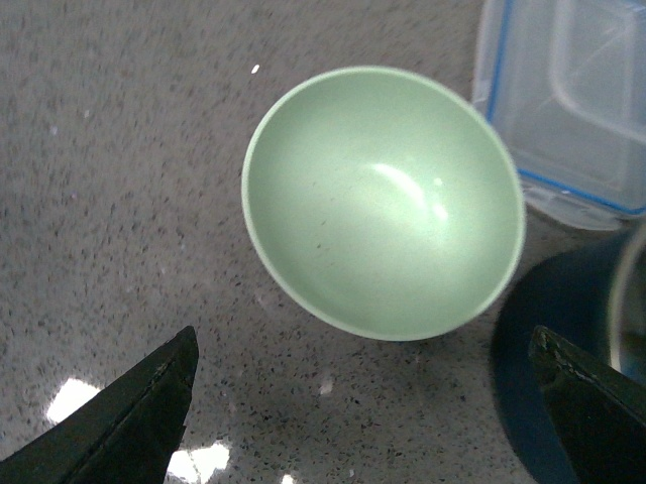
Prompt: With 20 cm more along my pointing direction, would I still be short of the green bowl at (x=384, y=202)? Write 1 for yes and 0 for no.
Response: 0

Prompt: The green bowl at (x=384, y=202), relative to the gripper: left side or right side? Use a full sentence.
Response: With the gripper as reference, the green bowl at (x=384, y=202) sits to the right.

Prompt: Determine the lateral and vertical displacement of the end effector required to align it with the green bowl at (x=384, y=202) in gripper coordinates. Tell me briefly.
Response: Move 2.6 cm right and 2.3 cm down.

